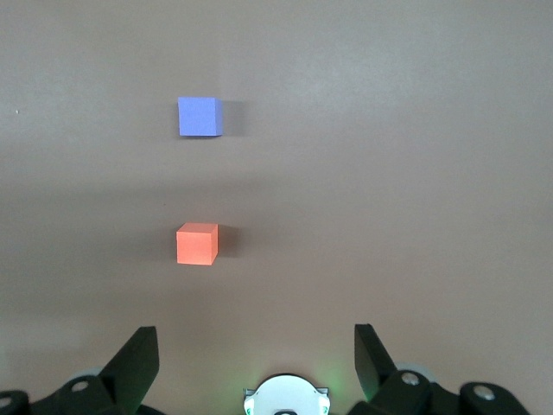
Seen from the camera, would moving leftward make the gripper's sideways miss of the orange block at pixel (196, 238) worse? no
Measuring the gap starting at the gripper and ending at the blue block at pixel (200, 112), which direction would the ruler point, from the camera's view, right or left? left
